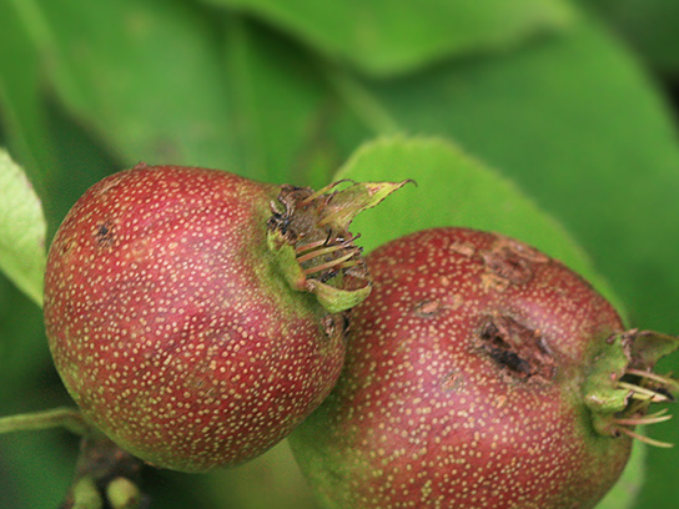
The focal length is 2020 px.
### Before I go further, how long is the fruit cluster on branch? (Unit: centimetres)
6.3 centimeters

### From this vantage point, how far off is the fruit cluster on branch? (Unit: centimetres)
21.3 centimeters

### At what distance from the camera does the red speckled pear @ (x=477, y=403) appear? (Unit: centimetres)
20.7 centimeters

